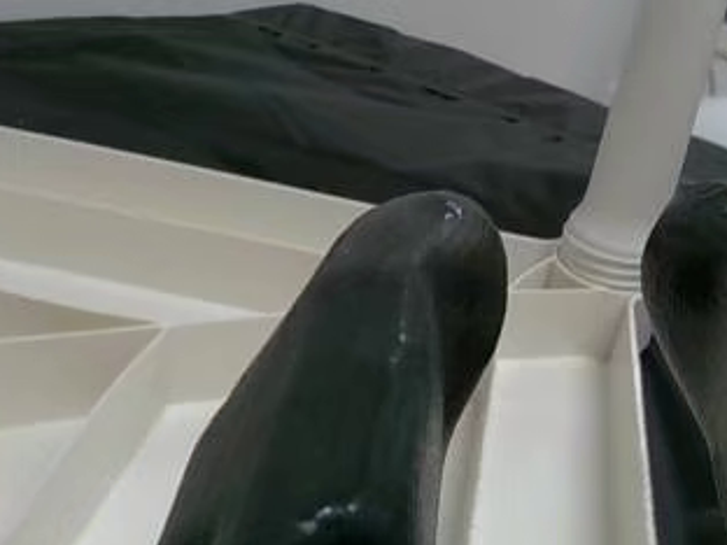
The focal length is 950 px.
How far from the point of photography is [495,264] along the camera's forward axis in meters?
0.097

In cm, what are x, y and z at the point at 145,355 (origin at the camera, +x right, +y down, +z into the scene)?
(-6.3, 2.3, 29.0)

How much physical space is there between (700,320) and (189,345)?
233 mm

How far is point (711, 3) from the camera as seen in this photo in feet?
1.054

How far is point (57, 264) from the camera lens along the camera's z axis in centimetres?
33.2

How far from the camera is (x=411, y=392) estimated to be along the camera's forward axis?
2.62 inches

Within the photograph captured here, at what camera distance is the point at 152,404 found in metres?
0.291

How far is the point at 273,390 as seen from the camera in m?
0.068

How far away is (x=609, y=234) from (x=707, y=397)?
0.917 feet

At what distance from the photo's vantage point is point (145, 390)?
0.953 ft

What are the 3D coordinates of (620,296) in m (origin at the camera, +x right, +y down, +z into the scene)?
(0.092, 0.009, 0.334)

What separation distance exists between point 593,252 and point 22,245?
20.2 centimetres

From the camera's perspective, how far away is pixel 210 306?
1.118 feet

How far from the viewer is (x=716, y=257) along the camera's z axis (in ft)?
0.266

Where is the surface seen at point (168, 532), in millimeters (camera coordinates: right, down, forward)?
(-13, 17, 67)

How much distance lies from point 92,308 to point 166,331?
2.6 centimetres
